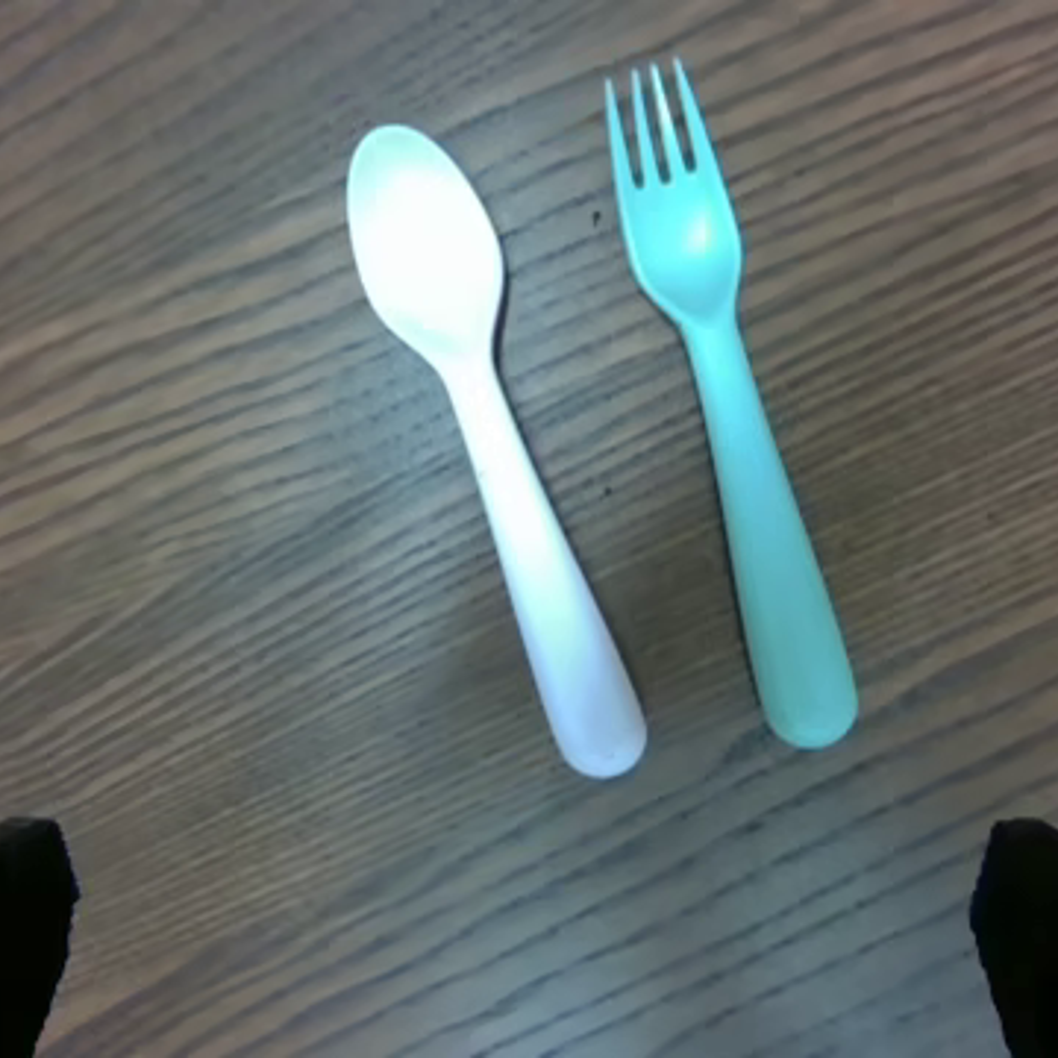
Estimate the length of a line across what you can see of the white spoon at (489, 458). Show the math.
Real size ≈ 15.8 cm
Endpoints: (389, 128), (585, 775)
Apparent size = √((585 − 389)² + (775 − 128)²) = 676 px
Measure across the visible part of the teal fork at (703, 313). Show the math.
Real size ≈ 16.3 cm
Endpoints: (632, 72), (830, 743)
Apparent size = √((830 − 632)² + (743 − 72)²) = 700 px
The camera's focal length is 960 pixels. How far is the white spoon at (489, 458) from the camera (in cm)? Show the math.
Depth = focal length × real size ÷ apparent size = 960 × 15.8 ÷ 676 = 22.4 cm
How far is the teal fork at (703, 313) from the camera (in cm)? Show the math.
Depth = focal length × real size ÷ apparent size = 960 × 16.3 ÷ 700 = 22.4 cm
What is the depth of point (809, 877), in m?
0.23
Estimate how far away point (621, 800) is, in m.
0.24
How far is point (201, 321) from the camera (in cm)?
23.3
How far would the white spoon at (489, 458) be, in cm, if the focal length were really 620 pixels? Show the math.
Depth = focal length × real size ÷ apparent size = 620 × 15.8 ÷ 676 = 14.5 cm
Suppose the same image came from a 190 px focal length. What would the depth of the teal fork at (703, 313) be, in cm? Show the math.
Depth = focal length × real size ÷ apparent size = 190 × 16.3 ÷ 700 = 4.4 cm
